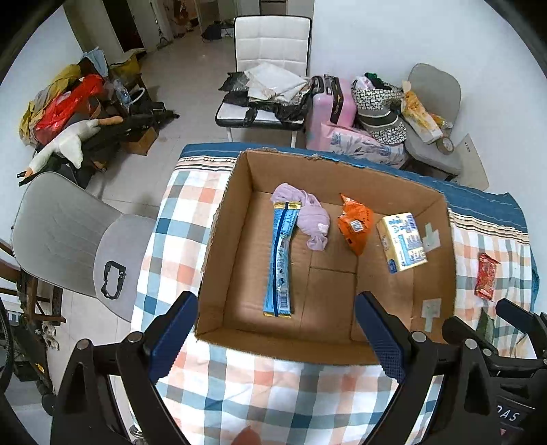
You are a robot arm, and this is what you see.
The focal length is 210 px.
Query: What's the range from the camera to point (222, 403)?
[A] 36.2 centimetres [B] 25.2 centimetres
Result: B
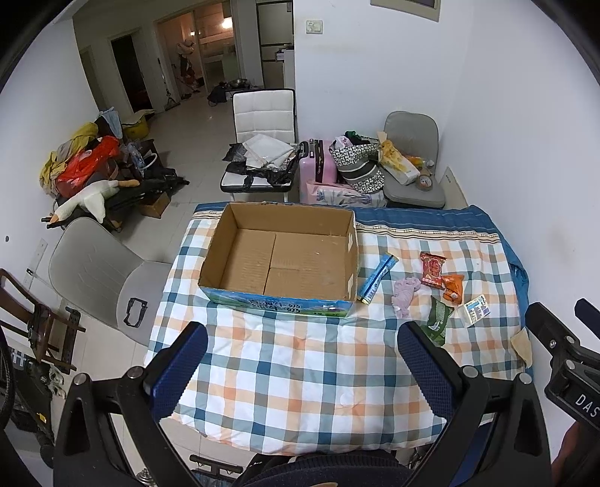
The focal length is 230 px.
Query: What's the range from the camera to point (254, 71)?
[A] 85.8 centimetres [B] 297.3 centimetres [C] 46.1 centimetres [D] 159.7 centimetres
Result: B
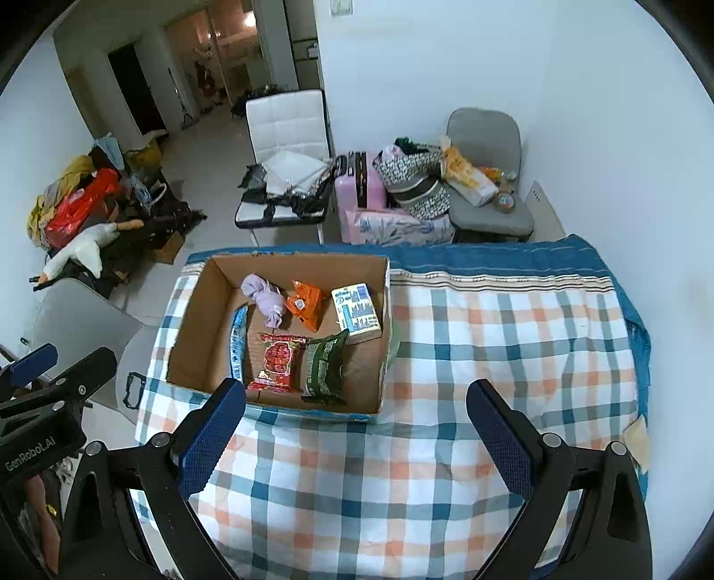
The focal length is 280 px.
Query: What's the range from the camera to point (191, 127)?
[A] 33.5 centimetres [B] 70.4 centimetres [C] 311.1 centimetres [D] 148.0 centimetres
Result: C
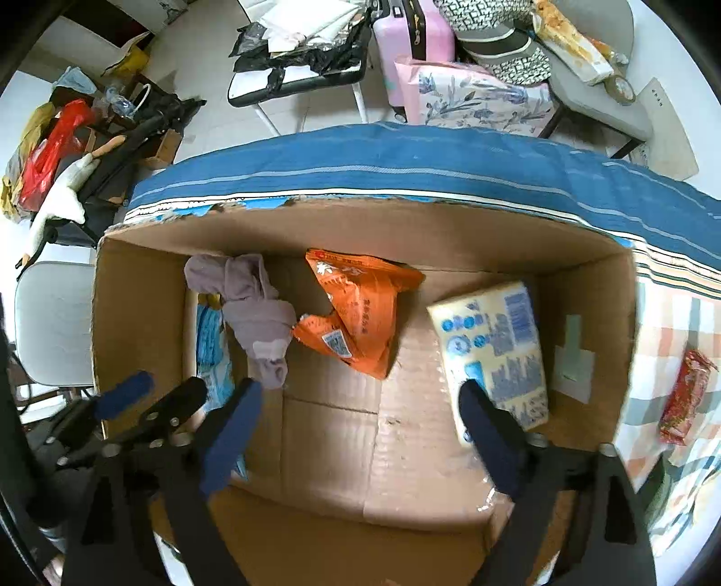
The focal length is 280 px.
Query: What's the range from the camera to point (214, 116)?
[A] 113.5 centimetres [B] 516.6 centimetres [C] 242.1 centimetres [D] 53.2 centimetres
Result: A
